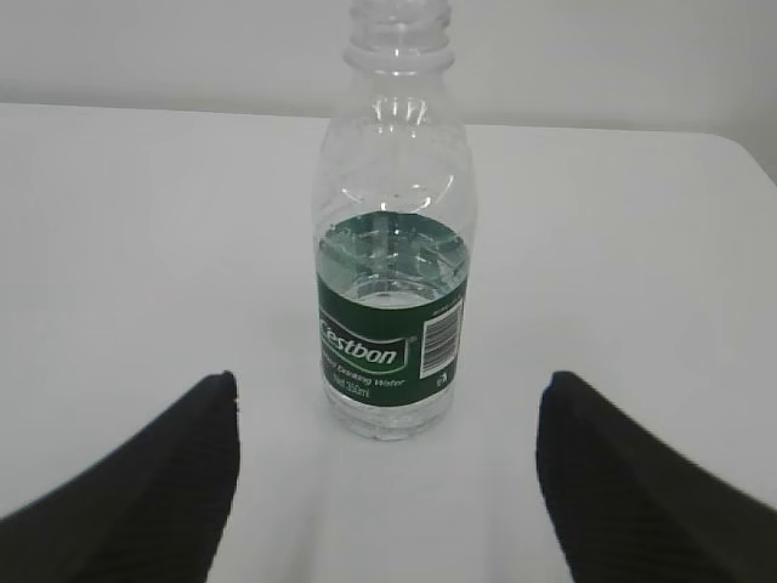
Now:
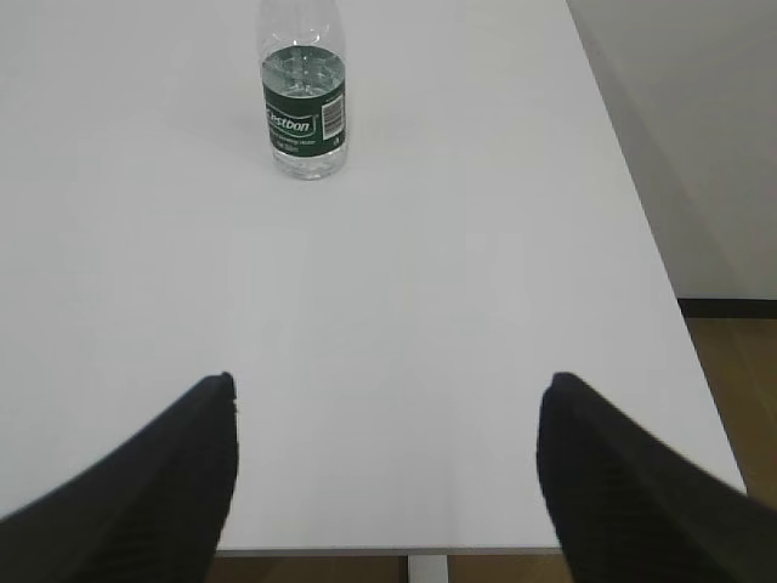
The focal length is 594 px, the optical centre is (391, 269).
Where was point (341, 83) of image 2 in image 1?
[462, 282]
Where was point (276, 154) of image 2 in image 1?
[331, 395]
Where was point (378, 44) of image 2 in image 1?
[491, 218]
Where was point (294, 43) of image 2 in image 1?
[381, 206]
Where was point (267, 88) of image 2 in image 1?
[326, 286]
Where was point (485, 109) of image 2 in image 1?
[676, 322]
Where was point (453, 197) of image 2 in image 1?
hidden
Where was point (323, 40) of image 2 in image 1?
[437, 207]
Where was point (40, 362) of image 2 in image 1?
out of view
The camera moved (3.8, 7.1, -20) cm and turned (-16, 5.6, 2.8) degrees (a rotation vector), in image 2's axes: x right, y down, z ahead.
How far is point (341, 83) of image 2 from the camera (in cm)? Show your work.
Same point in image 1: (462, 282)
Lens distortion: small
Without the rotation = (462, 282) rotated by (16, -5.6, -2.8) degrees = (401, 111)
Disparity in x = 401 - 341 = 60 px
Pixels from centre = 401 - 391 = 10 px
Depth = (focal length * move right - pixels from centre * move ahead) / disparity = (594 * 3.8 - 10 * (-20)) / 60 = (2257.2 - (-200)) / 60 = 2457.2 / 60 = 41.0 cm
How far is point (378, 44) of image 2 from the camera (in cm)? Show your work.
Same point in image 1: (491, 218)
Lens distortion: small
Without the rotation = (491, 218) rotated by (16, -5.6, -2.8) degrees = (429, 40)
Disparity in x = 429 - 378 = 51 px
Pixels from centre = 429 - 391 = 38 px
Depth = (focal length * move right - pixels from centre * move ahead) / disparity = (594 * 3.8 - 38 * (-20)) / 51 = (2257.2 - (-760)) / 51 = 3017.2 / 51 = 59.2 cm
